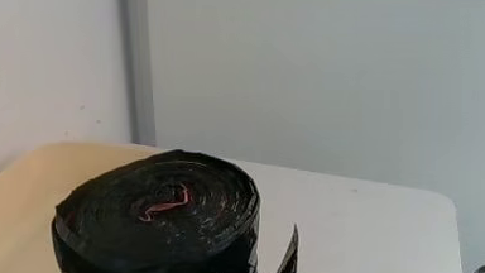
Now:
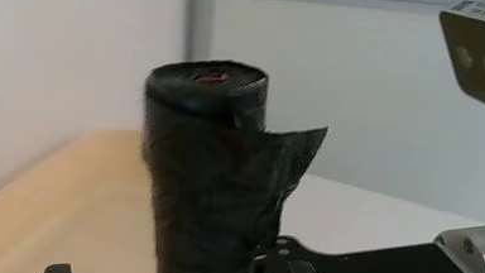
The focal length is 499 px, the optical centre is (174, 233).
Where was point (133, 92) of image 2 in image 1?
[73, 99]
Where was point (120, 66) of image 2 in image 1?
[56, 74]
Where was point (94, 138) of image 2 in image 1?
[35, 154]
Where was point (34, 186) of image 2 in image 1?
out of view
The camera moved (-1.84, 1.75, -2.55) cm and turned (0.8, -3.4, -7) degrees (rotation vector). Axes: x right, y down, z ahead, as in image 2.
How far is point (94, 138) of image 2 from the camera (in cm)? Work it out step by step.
Match in image 1: (35, 154)
Lens distortion: small
Without the rotation = (35, 154) rotated by (-0.8, 3.4, 7) degrees = (77, 148)
Parallax in x = 77 - 94 = -17 px
Pixels from centre = 77 - 174 = -97 px
Depth = (focal length * move right - pixels from centre * move ahead) / parallax = (499 * (-1.84) - (-97) * (-2.55)) / (-17) = (-918.16 - 247.35) / (-17) = -1165.51 / (-17) = 68.6 cm
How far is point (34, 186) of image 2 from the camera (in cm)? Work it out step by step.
Match in image 1: out of view, so can't triangulate
Depth by eye ~ 60.9 cm
